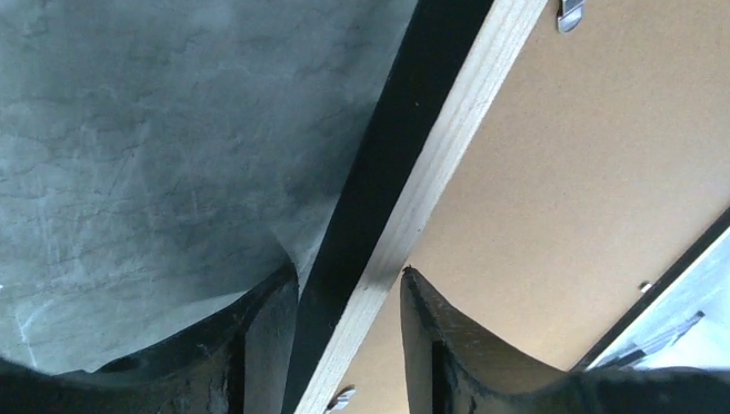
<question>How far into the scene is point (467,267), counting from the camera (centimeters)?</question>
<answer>around 19 centimeters</answer>
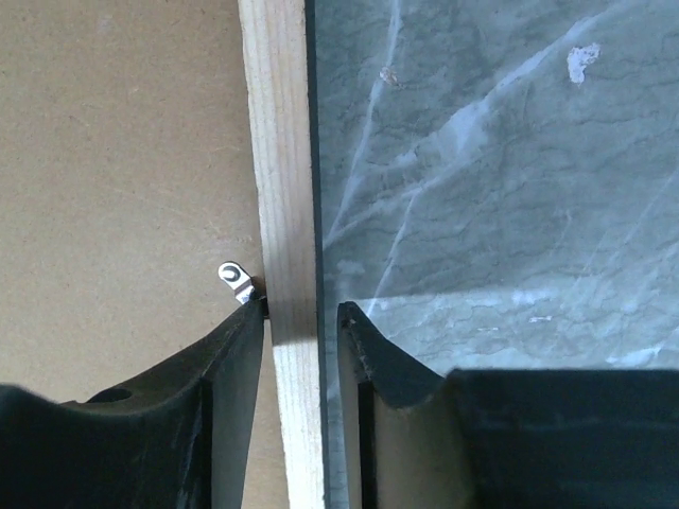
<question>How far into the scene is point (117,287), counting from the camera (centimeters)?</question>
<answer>around 16 centimeters</answer>
